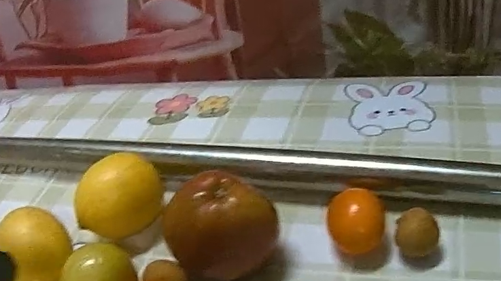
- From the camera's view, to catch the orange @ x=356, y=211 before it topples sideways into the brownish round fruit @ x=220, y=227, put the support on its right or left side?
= left
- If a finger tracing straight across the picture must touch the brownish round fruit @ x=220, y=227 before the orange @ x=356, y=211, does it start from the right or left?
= left
